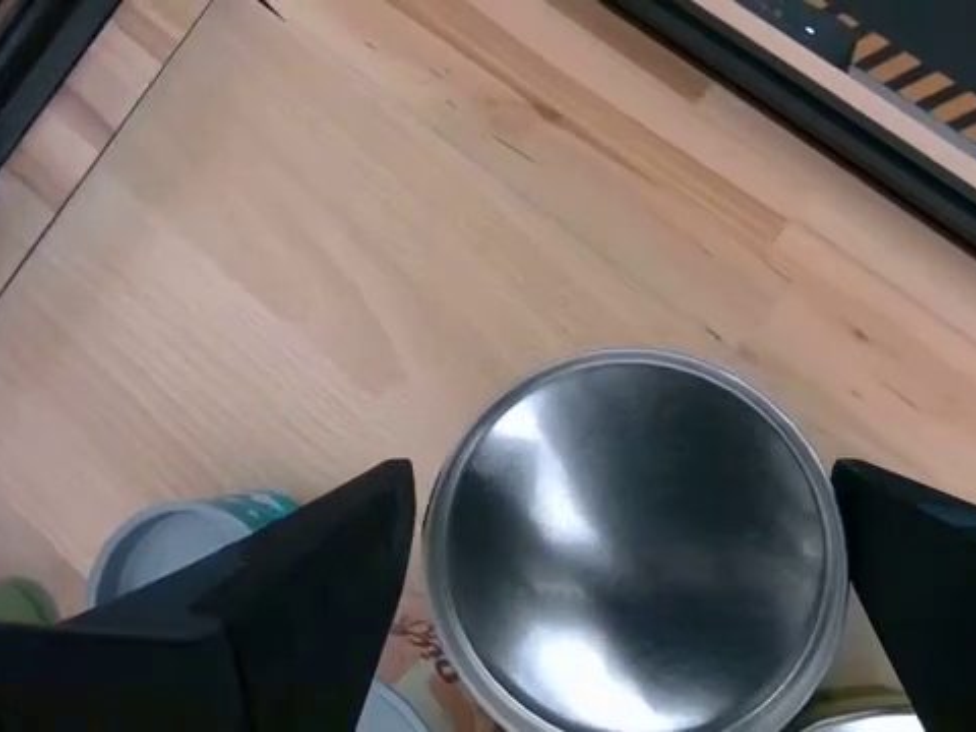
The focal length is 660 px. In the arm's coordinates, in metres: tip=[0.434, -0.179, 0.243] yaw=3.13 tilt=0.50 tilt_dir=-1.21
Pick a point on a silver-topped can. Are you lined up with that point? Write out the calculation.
Silver-topped can: at (627, 539)
Where the gripper would land: (635, 483)
Gap right in the image ≈ 0.000 m
Gap up in the image ≈ -0.008 m
Image right, in the arm's axes = (cos(yaw), sin(yaw)) = (cos(3.13), sin(3.13)) = (-1.000, 0.012)
Image up, in the arm's axes = (-sin(yaw), cos(yaw)) = (-0.012, -1.000)
Move = gap right × image right + gap up × image up = 0.000 × (-1.000, 0.012) + (-0.008) × (-0.012, -1.000) = (0.000, 0.008) m
Goal = tip + move = (0.434, -0.179) + (0.000, 0.008) = (0.434, -0.171) m
Distance to move = √(0.000² + 0.008²) = 0.008 m
Lined up (within 0.02 m)? 0.008 < 0.02, so yes
